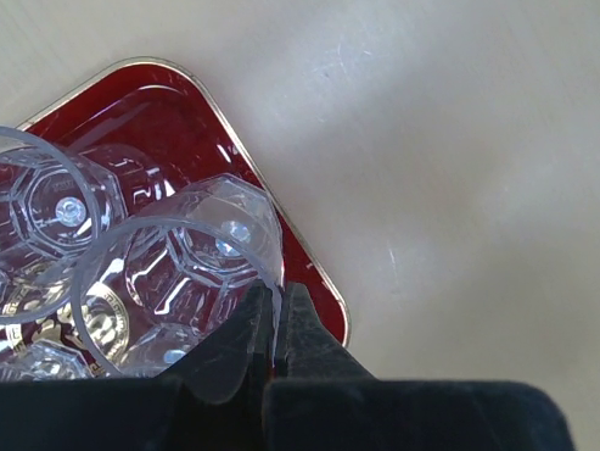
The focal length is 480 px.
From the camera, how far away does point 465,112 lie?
23.4 centimetres

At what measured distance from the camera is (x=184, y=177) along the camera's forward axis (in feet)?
0.718

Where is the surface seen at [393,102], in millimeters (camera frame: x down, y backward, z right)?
(-58, -229, 45)

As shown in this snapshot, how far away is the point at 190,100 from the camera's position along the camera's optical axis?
0.210 metres

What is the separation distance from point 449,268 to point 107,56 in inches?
7.56

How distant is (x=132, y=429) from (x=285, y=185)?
200mm

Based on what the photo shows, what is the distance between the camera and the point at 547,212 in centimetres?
24.7

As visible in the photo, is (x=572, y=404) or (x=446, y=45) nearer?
(x=446, y=45)

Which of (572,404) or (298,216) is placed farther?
(572,404)

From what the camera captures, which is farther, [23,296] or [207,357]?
[23,296]

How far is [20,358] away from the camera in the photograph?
221 millimetres

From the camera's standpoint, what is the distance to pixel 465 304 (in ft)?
0.818

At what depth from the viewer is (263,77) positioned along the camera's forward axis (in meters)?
0.220

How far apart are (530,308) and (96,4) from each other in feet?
0.849

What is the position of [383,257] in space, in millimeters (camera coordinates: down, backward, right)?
(16, -240, 42)

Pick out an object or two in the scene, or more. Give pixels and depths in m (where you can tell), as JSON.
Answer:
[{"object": "tray", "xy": [314, 282]}, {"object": "gold emblem", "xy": [102, 323], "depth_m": 0.211}]

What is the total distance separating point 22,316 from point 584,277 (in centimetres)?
28.3

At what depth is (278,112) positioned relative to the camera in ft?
0.733
